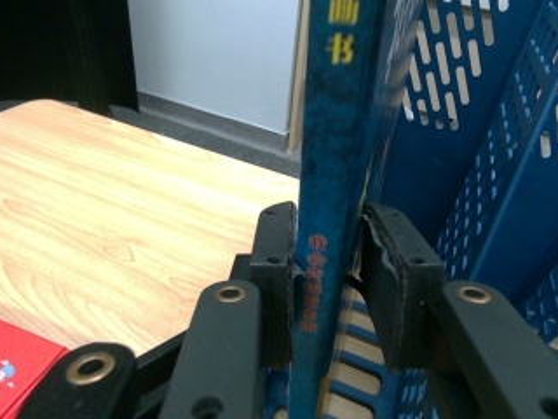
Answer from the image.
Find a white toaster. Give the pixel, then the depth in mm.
I can't tell, because I don't see any white toaster.
How far away does point (497, 79) sit from the point where this was shot?
It's about 232 millimetres away.
I'd like the distance from the camera to the thin dark-blue hardback book.
I'd say 65 millimetres.
